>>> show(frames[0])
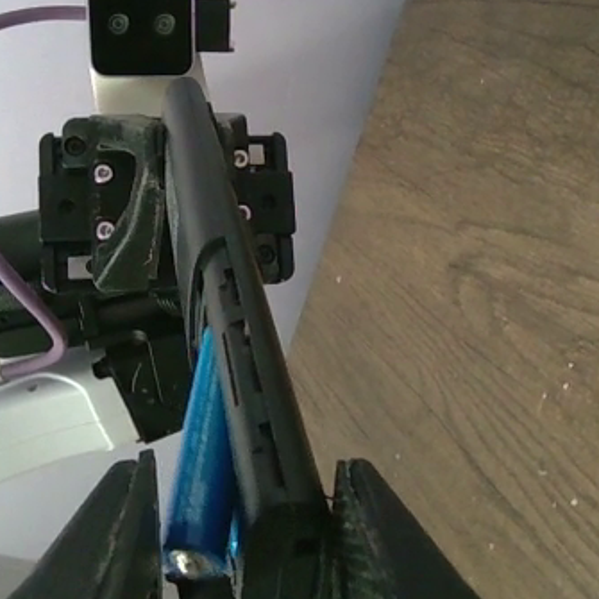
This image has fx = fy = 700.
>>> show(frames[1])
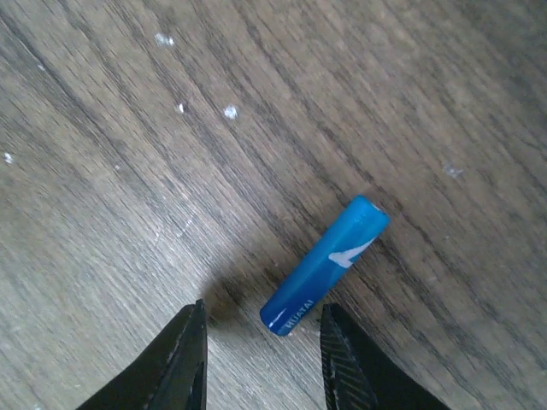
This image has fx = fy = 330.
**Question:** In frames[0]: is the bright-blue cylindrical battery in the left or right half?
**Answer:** left

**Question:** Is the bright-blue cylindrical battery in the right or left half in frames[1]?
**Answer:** right

